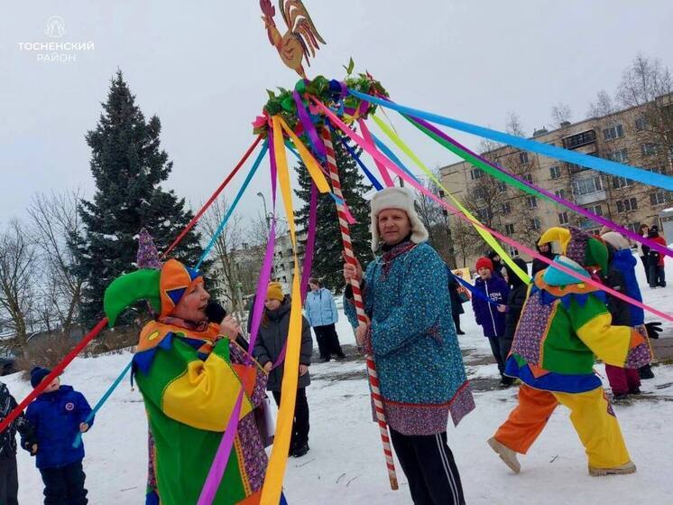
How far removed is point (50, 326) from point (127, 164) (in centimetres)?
1545

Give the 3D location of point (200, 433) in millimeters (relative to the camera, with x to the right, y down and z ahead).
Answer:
(-606, 805, 2070)

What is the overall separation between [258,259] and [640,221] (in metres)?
35.2

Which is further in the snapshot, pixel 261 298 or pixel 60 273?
pixel 60 273

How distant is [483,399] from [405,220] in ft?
11.7

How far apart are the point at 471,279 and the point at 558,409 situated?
64.8ft

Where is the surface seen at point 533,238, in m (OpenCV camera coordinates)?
(16.89, -1.24, 39.78)

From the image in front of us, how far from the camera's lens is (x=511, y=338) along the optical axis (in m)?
5.54

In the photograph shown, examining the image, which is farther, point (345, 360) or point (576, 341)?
point (345, 360)

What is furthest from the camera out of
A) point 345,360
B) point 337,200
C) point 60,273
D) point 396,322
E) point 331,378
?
point 60,273

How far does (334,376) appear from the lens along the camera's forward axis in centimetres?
830

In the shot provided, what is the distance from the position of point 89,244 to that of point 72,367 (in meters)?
6.53

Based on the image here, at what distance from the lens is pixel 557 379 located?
10.2 feet

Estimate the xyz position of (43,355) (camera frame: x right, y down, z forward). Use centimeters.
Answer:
(-900, 316, 1427)

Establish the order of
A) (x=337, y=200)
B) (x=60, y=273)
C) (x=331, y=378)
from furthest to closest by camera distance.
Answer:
(x=60, y=273) → (x=331, y=378) → (x=337, y=200)

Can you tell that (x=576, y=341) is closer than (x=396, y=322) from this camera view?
No

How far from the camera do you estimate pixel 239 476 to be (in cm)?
210

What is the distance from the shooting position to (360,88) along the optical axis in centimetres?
317

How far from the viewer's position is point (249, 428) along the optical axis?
224cm

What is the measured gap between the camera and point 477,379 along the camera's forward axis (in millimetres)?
6230

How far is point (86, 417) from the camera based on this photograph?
3.88 meters

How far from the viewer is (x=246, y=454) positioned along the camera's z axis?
7.11 feet

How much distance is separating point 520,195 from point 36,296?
37.3 metres
